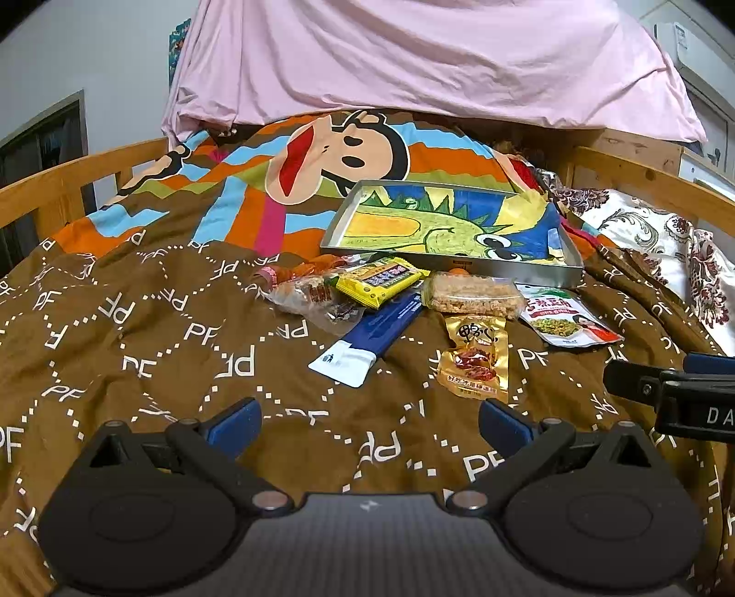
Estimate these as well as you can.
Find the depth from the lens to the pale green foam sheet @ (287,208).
Not visible
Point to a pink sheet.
(414,60)
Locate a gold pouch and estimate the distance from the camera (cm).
(476,356), 28.7 centimetres
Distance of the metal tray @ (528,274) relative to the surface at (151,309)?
Approximately 42.8 centimetres
